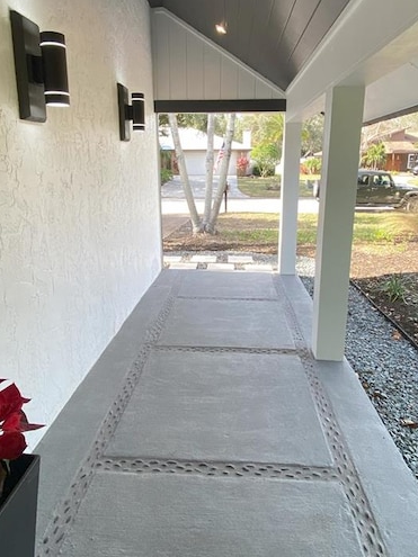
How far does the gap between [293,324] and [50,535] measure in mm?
2639

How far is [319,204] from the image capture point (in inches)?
120

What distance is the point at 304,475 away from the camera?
208 cm

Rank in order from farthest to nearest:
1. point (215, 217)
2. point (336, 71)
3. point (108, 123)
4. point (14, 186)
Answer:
1. point (215, 217)
2. point (108, 123)
3. point (336, 71)
4. point (14, 186)

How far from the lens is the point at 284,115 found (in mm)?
4939

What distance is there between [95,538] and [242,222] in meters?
7.64

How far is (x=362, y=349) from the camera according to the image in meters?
3.53

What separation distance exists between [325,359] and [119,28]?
11.2 feet

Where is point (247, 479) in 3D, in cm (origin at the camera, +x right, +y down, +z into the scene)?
(19, 99, 205)

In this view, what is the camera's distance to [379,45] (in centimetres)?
164

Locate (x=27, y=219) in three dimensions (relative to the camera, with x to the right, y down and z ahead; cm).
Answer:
(-95, -32, 199)

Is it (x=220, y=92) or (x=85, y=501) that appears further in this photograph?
(x=220, y=92)

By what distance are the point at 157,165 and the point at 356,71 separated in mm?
3417

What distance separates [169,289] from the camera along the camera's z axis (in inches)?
189

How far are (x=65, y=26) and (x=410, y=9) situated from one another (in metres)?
2.00

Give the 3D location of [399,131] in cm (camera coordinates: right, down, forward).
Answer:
(305, -240, 603)

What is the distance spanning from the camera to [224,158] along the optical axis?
751 centimetres

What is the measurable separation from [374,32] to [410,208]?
14.1ft

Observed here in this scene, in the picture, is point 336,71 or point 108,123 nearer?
point 336,71

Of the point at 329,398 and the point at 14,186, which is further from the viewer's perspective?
the point at 329,398

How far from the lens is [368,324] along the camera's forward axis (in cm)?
406

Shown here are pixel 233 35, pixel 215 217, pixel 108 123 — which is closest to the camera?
pixel 108 123

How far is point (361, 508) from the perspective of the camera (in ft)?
6.24
